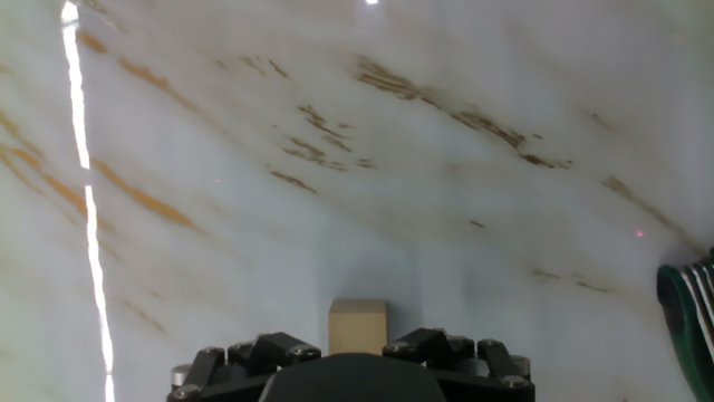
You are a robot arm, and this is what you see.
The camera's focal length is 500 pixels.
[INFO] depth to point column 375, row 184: 11.1 inches
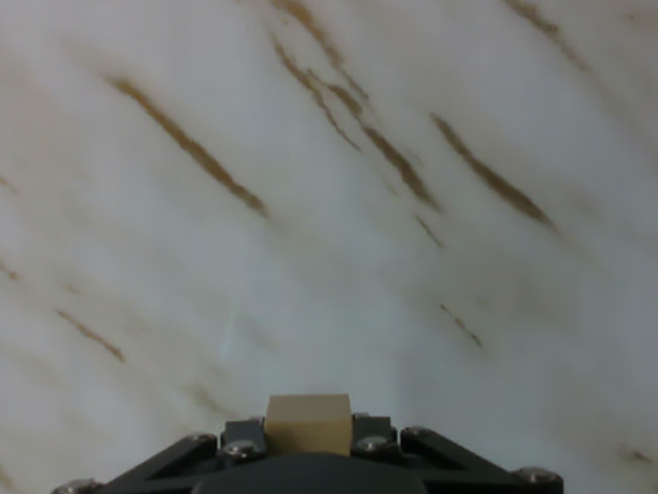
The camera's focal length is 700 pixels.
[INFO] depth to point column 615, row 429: 12.6 inches
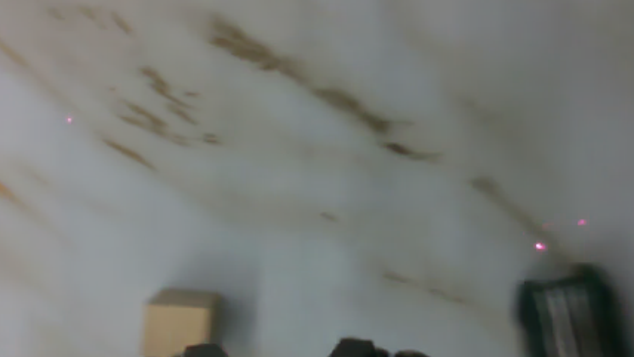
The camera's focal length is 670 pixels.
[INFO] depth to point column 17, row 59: 12.8 inches
